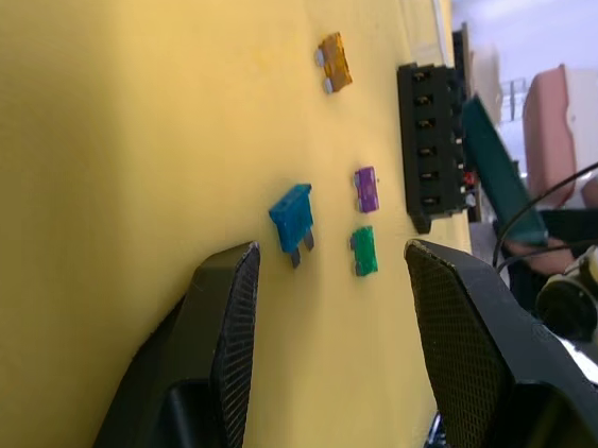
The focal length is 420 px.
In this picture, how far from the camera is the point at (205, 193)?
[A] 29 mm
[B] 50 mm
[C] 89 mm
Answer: C
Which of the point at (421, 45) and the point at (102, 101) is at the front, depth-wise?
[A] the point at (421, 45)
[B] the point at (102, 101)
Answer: B
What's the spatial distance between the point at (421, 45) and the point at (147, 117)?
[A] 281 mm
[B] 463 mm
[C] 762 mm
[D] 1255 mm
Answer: A
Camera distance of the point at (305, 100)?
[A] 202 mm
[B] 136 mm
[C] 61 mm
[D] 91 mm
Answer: B
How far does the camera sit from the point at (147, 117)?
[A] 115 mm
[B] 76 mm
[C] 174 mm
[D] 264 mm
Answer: B
